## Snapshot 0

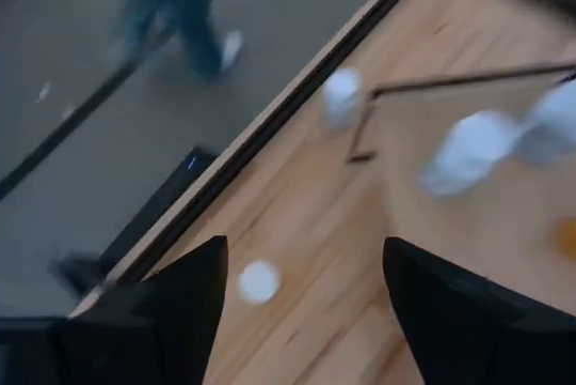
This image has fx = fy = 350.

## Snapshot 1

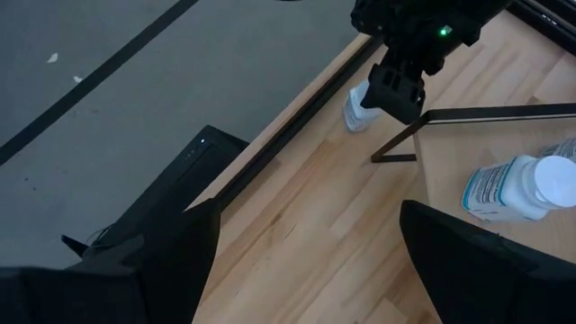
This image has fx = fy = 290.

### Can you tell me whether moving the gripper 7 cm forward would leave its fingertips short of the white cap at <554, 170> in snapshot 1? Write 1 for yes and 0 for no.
1

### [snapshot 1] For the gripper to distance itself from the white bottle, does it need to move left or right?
left

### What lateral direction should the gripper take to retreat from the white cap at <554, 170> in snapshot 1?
left

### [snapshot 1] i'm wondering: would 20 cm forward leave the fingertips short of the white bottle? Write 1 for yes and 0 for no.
0

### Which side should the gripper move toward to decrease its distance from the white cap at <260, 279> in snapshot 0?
left

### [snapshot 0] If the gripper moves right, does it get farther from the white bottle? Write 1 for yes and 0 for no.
0

